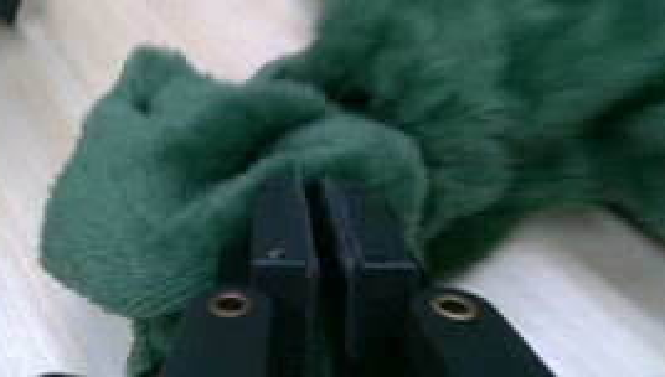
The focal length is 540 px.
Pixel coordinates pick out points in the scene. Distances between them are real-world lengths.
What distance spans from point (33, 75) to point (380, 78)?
0.139m

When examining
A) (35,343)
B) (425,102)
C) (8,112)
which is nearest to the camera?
(425,102)

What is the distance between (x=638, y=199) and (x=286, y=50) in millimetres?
114

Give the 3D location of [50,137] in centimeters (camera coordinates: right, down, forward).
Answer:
(-9.7, -1.8, 17.5)

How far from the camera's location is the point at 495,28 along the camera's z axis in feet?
0.431

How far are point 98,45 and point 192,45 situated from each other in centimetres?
3.8

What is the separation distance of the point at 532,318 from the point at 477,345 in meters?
0.091

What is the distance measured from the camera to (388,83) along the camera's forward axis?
125 mm

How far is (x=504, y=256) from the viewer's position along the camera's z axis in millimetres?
154

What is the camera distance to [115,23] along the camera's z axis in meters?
0.199

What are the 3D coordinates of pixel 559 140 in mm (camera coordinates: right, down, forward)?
(52, -11, 134)

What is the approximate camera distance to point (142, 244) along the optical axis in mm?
89

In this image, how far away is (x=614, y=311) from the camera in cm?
14.7

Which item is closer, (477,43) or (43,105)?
(477,43)

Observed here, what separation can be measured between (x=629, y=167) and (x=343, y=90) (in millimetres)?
69

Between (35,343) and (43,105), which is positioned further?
(43,105)

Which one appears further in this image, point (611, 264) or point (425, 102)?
point (611, 264)

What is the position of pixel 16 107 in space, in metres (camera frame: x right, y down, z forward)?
(-0.115, -0.029, 0.181)

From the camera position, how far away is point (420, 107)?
121 mm

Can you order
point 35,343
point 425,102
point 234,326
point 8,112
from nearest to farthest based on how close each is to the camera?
point 234,326 < point 425,102 < point 35,343 < point 8,112

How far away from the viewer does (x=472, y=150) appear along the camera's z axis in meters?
0.122

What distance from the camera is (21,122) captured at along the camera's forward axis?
17.8 cm

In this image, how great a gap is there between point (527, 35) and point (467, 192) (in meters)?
0.040
